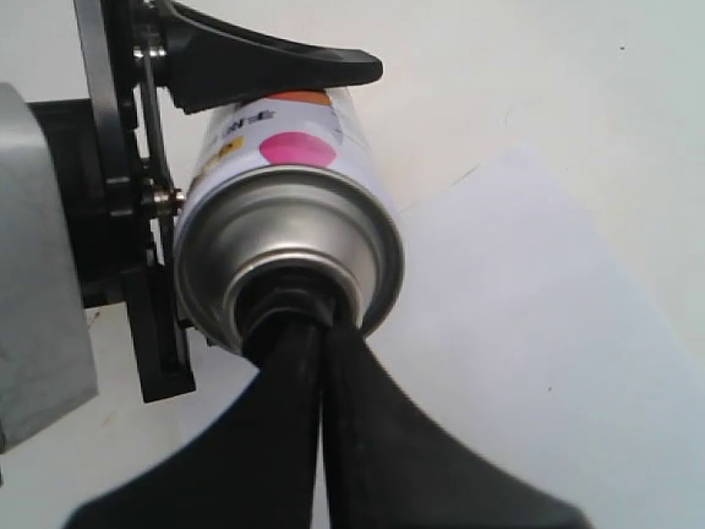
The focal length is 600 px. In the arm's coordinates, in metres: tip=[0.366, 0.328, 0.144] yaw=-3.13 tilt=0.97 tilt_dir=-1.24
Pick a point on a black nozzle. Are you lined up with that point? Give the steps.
Black nozzle: pixel (274, 288)
Spot straight below the gripper: (469, 499)
Gap right in the picture ≈ -0.008 m
Gap up in the picture ≈ 0.023 m
Picture right, in the arm's axes = (cos(yaw), sin(yaw)) = (cos(-3.13), sin(-3.13)) = (-1.000, -0.012)
Picture up, in the arm's axes = (-sin(yaw), cos(yaw)) = (0.012, -1.000)
Move = gap right × picture right + gap up × picture up = -0.008 × (-1.000, -0.012) + 0.023 × (0.012, -1.000) = (0.008, -0.023) m
Target = tip + move = (0.366, 0.328) + (0.008, -0.023) = (0.374, 0.305) m
Length of the move = √(0.008² + (-0.023)²) = 0.024 m
Lined up (within 0.02 m)? 0.024 ≥ 0.02, so no
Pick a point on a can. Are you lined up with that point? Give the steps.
Can: pixel (290, 222)
Spot straight below the gripper: (469, 499)
Gap right in the picture ≈ -0.005 m
Gap up in the picture ≈ 0.039 m
Picture right, in the arm's axes = (cos(yaw), sin(yaw)) = (cos(-3.13), sin(-3.13)) = (-1.000, -0.012)
Picture up, in the arm's axes = (-sin(yaw), cos(yaw)) = (0.012, -1.000)
Move = gap right × picture right + gap up × picture up = -0.005 × (-1.000, -0.012) + 0.039 × (0.012, -1.000) = (0.005, -0.039) m
Target = tip + move = (0.366, 0.328) + (0.005, -0.039) = (0.371, 0.289) m
Length of the move = √(0.005² + (-0.039)²) = 0.039 m
Lined up (within 0.02 m)? 0.039 ≥ 0.02, so no
